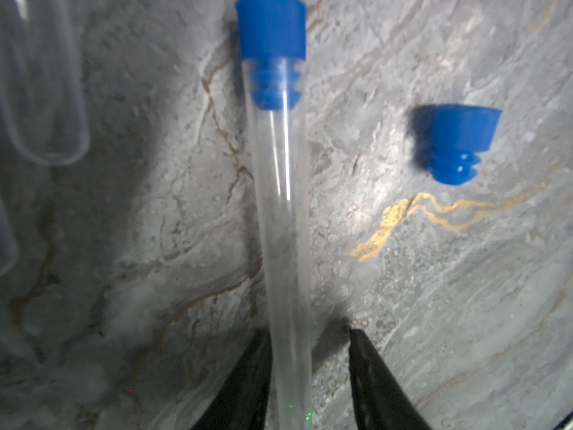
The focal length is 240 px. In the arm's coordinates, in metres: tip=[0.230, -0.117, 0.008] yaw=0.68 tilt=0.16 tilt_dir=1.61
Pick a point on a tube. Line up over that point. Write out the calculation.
Tube: at (24, 29)
Spot straight below the gripper: (313, 344)
Offset right in the image: about -0.066 m
Offset up in the image: about 0.097 m
Image right, in the arm's axes = (cos(yaw), sin(yaw)) = (cos(0.68), sin(0.68)) = (0.778, 0.629)
Image up, in the arm's axes = (-sin(yaw), cos(yaw)) = (-0.629, 0.778)
Move = offset right * image right + offset up * image up = -0.066 * (0.778, 0.629) + 0.097 * (-0.629, 0.778) = (-0.112, 0.034) m
Target = tip + move = (0.230, -0.117) + (-0.112, 0.034) = (0.118, -0.083) m
Distance to move = sqrt((-0.112)^2 + 0.034^2) = 0.117 m
Lined up before moving (within 0.02 m)? 0.117 >= 0.02, so no
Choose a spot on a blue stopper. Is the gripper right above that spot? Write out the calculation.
Blue stopper: at (471, 137)
Spot straight below the gripper: (313, 344)
Offset right in the image: about 0.042 m
Offset up in the image: about 0.074 m
Image right, in the arm's axes = (cos(yaw), sin(yaw)) = (cos(0.68), sin(0.68)) = (0.778, 0.629)
Image up, in the arm's axes = (-sin(yaw), cos(yaw)) = (-0.629, 0.778)
Move = offset right * image right + offset up * image up = 0.042 * (0.778, 0.629) + 0.074 * (-0.629, 0.778) = (-0.014, 0.084) m
Target = tip + move = (0.230, -0.117) + (-0.014, 0.084) = (0.216, -0.033) m
Distance to move = sqrt((-0.014)^2 + 0.084^2) = 0.085 m
Lined up (within 0.02 m)? 0.085 >= 0.02, so no
